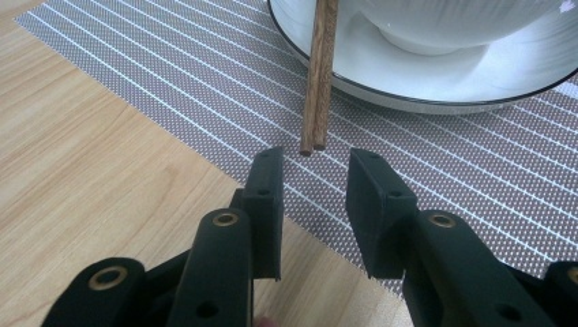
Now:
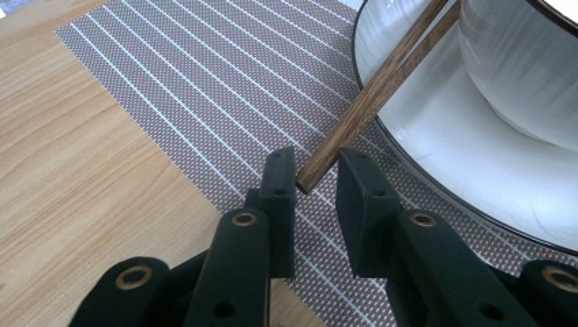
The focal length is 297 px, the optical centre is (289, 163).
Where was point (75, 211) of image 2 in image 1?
[45, 150]
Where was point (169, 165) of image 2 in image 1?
[127, 107]
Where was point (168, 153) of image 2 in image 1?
[126, 99]
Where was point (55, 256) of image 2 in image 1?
[28, 184]
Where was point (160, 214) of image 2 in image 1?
[121, 142]
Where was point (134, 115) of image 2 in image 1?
[93, 75]
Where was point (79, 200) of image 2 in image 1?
[48, 142]
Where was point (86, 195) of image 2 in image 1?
[54, 137]
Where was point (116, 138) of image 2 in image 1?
[79, 93]
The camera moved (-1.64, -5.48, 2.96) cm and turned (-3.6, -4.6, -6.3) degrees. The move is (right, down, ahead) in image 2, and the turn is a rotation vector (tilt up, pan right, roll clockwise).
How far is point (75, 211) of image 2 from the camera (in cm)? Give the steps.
Match in image 1: (45, 150)
Lens distortion: small
With the camera's turn undone = (45, 150) rotated by (3.6, 4.6, 6.3) degrees = (85, 108)
Shift in y = 108 - 211 = -103 px
Pixels from centre = 108 - 163 = -55 px
Depth = (focal length * move down - pixels from centre * move ahead) / shift = (297 * (-5.48) - (-55) * 2.96) / (-103) = (-1627.56 - (-162.8)) / (-103) = -1464.76 / (-103) = 14.2 cm
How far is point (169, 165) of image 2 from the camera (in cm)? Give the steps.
Match in image 1: (127, 107)
Lens distortion: small
With the camera's turn undone = (127, 107) rotated by (3.6, 4.6, 6.3) degrees = (162, 74)
Shift in y = 74 - 165 = -91 px
Pixels from centre = 74 - 163 = -89 px
Depth = (focal length * move down - pixels from centre * move ahead) / shift = (297 * (-5.48) - (-89) * 2.96) / (-91) = (-1627.56 - (-263.44)) / (-91) = -1364.12 / (-91) = 15.0 cm
